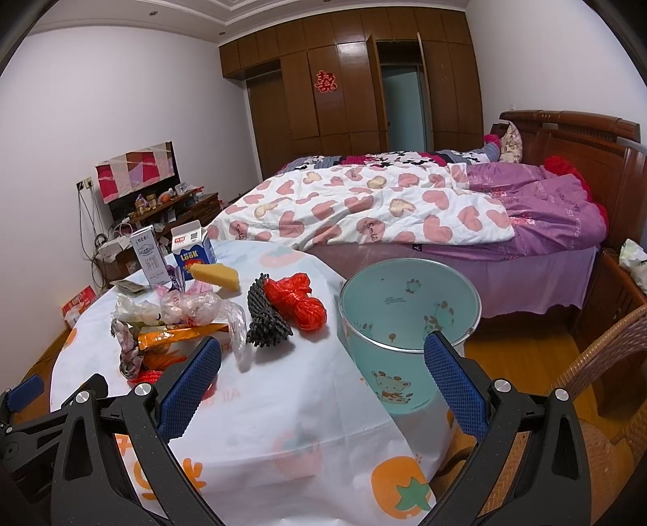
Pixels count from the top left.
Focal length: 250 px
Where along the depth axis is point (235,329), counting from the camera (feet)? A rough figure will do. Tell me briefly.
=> The camera is separated from point (235,329) by 1 ft.
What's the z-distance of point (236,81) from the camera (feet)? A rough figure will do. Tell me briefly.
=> The depth of point (236,81) is 11 ft.
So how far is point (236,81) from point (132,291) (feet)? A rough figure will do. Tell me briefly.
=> Straight-line distance, point (236,81) to point (132,291): 14 ft.
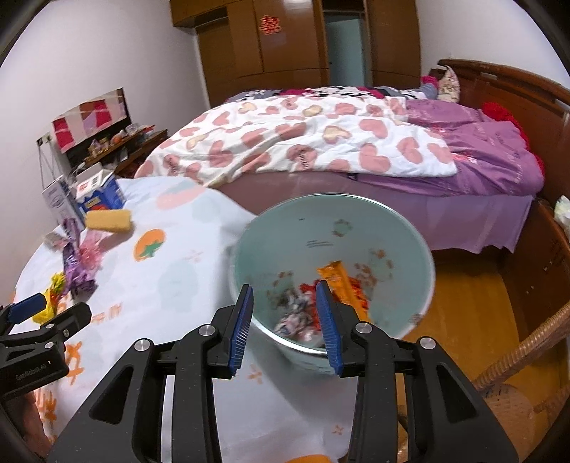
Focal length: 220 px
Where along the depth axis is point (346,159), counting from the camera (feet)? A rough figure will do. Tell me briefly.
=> The camera is separated from point (346,159) by 2 ft.
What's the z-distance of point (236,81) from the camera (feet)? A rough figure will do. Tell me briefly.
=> The depth of point (236,81) is 10 ft.
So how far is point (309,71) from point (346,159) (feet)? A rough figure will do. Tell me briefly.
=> Straight-line distance, point (309,71) to point (346,159): 9 ft.
